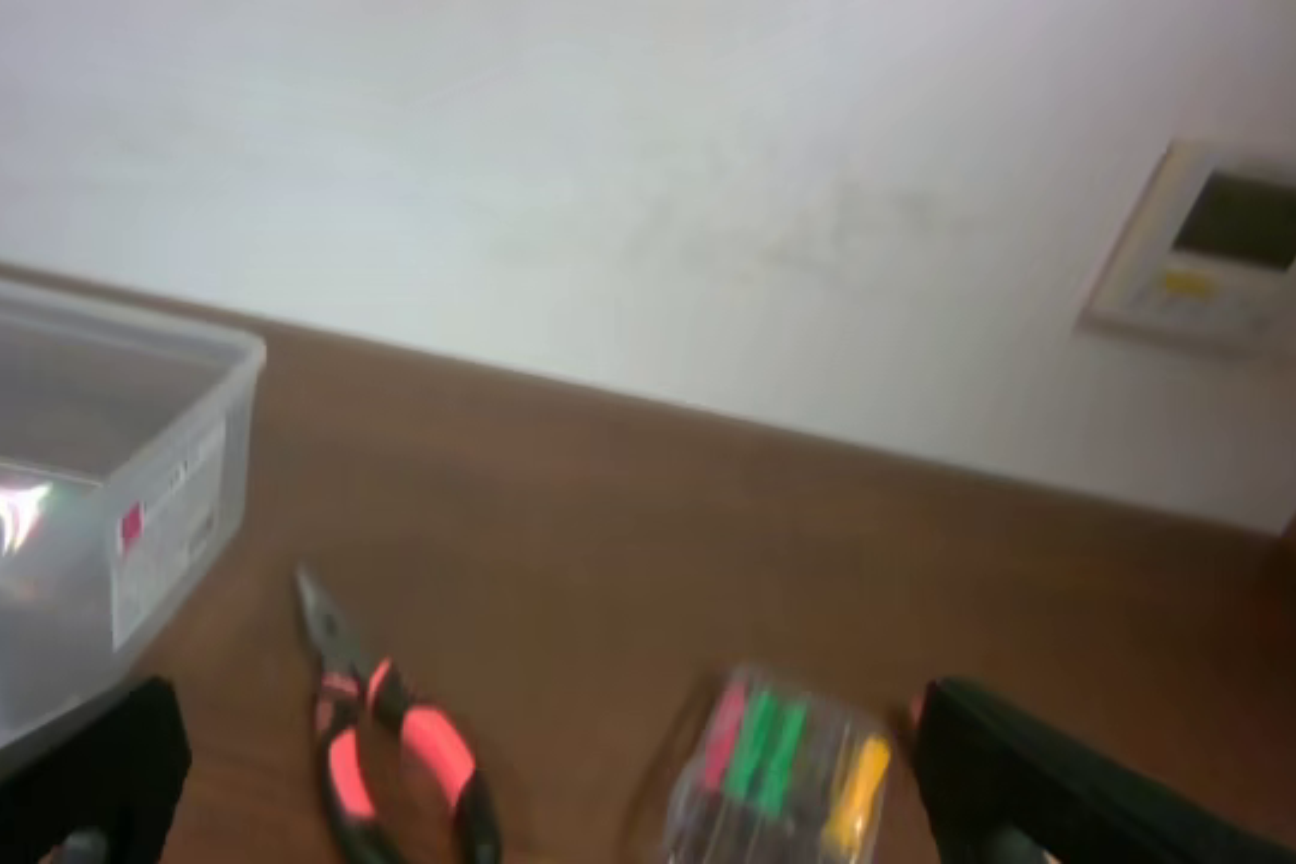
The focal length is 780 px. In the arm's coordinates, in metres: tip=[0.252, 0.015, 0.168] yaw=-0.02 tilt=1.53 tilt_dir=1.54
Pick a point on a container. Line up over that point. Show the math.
Container: at (15, 416)
Going straight down, the gripper lands: below the image
Offset right in the image ≈ -0.249 m
Offset up in the image ≈ 0.285 m
Image right, in the arm's axes = (cos(yaw), sin(yaw)) = (cos(-0.02), sin(-0.02)) = (1.000, -0.020)
Image up, in the arm's axes = (-sin(yaw), cos(yaw)) = (0.020, 1.000)
Move = offset right × image right + offset up × image up = -0.249 × (1.000, -0.020) + 0.285 × (0.020, 1.000) = (-0.243, 0.290) m
New position = tip + move = (0.252, 0.015) + (-0.243, 0.290) = (0.009, 0.305) m
Length of the move = √((-0.243)² + 0.290²) = 0.378 m
Lined up before moving (within 0.02 m)? 0.378 ≥ 0.02, so no
